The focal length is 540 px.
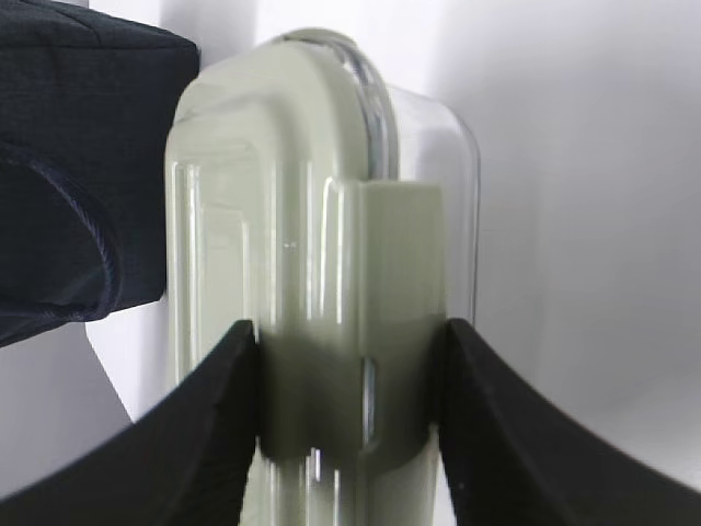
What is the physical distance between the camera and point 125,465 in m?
0.068

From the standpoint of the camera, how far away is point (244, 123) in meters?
0.115

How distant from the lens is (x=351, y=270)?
0.092 m

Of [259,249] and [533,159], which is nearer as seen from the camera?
[259,249]

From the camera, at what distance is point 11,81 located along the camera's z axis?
0.280m

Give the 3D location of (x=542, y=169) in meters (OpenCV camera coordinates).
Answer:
(0.061, -0.024, 0.174)

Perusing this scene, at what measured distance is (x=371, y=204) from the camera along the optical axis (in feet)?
0.299

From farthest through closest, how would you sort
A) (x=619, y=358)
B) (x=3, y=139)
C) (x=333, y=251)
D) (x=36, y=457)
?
(x=36, y=457)
(x=3, y=139)
(x=619, y=358)
(x=333, y=251)

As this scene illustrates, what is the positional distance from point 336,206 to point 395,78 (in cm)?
15.0

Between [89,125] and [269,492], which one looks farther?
[89,125]

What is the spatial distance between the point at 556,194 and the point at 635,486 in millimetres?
120

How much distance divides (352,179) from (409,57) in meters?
0.145

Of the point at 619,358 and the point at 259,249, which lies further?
the point at 619,358

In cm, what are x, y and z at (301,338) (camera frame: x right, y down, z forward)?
(-0.9, 1.7, 9.9)

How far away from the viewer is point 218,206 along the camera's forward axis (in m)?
0.132

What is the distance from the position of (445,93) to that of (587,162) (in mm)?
65

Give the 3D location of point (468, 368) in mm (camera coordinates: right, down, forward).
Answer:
(20, 22, 94)

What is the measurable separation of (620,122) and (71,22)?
29.5 centimetres

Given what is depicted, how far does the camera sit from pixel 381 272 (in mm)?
94

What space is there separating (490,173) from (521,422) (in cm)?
12.5

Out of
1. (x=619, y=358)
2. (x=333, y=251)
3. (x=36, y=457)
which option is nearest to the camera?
(x=333, y=251)

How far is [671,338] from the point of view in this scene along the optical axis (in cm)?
14.3

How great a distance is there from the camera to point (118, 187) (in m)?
0.326
